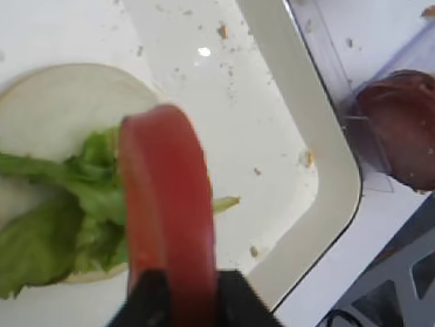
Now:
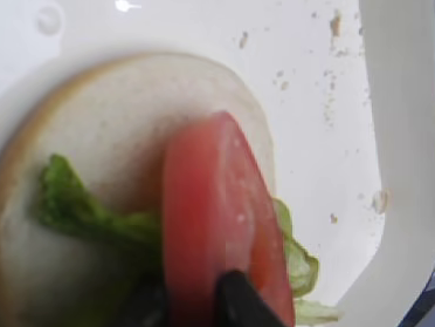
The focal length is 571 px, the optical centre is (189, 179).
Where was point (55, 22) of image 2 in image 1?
[0, 56]
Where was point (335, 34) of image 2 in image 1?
[223, 37]
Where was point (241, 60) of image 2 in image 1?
[140, 64]
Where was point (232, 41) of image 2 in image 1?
[129, 52]
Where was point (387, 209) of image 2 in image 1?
[313, 164]
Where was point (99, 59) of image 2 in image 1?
[32, 73]
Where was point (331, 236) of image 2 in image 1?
[259, 184]
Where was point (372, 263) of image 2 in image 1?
[312, 207]
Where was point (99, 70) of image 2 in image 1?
[25, 79]
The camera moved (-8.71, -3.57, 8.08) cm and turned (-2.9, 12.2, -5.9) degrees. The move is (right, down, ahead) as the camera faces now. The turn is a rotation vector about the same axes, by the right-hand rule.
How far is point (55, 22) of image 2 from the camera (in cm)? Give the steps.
Match in image 1: (0, 56)
Lens distortion: small
With the camera's turn undone = (0, 56) rotated by (2.9, -12.2, 5.9) degrees = (-134, -16)
Shift in x = -134 - 55 = -189 px
Pixels from centre = -134 - 189 = -323 px
Depth = (focal length * move right - pixels from centre * move ahead) / shift = (571 * (-8.71) - (-323) * 8.08) / (-189) = (-4973.41 - (-2609.84)) / (-189) = -2363.57 / (-189) = 12.5 cm
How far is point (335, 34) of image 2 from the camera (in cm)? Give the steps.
Match in image 1: (223, 37)
Lens distortion: small
With the camera's turn undone = (223, 37) rotated by (2.9, -12.2, 5.9) degrees = (117, 3)
Shift in x = 117 - 335 = -218 px
Pixels from centre = 117 - 189 = -72 px
Depth = (focal length * move right - pixels from centre * move ahead) / shift = (571 * (-8.71) - (-72) * 8.08) / (-218) = (-4973.41 - (-581.76)) / (-218) = -4391.65 / (-218) = 20.1 cm
